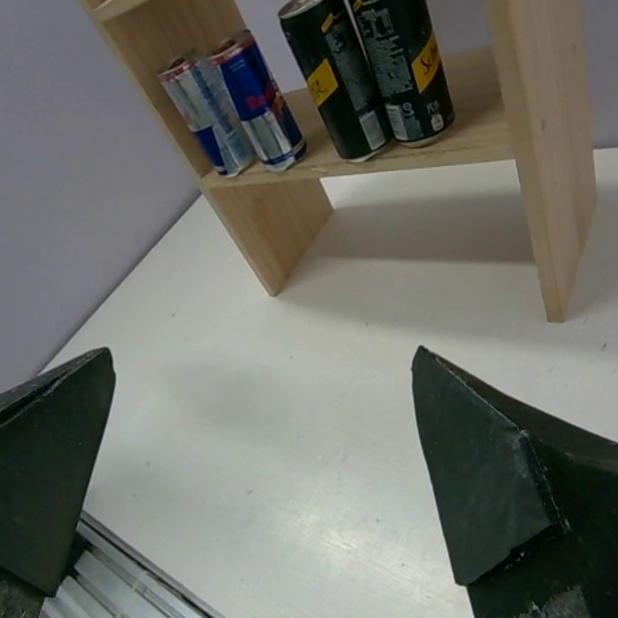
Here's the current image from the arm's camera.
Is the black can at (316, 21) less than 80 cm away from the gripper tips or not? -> yes
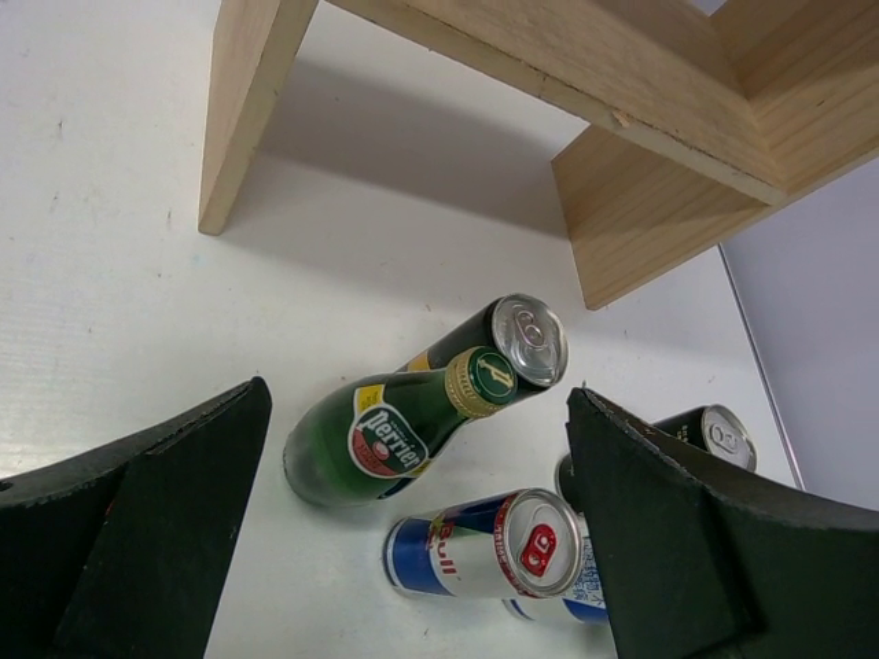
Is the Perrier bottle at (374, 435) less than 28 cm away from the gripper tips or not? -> yes
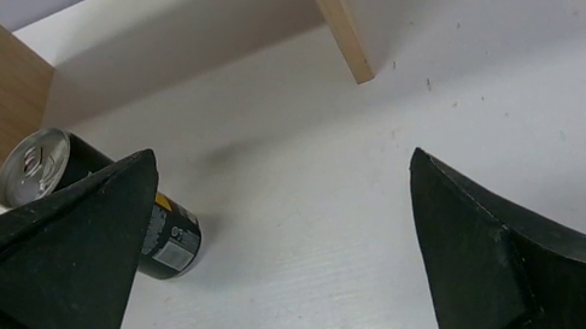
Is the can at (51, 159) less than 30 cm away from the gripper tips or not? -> yes
